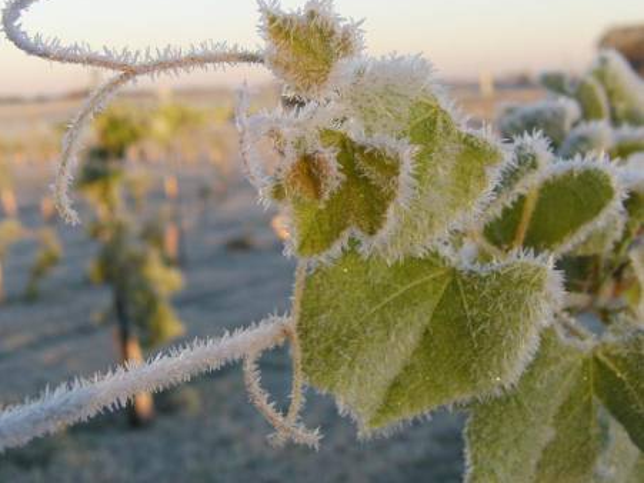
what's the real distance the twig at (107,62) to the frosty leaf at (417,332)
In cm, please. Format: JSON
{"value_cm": 10.9}
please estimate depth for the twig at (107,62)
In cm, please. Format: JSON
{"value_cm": 31.7}
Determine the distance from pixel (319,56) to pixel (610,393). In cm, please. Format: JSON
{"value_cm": 14.1}
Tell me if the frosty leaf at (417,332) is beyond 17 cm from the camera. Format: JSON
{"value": true}
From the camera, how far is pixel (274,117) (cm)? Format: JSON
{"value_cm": 31.9}
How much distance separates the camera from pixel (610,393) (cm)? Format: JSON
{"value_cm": 39.0}
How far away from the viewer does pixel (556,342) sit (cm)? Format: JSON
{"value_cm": 38.5}
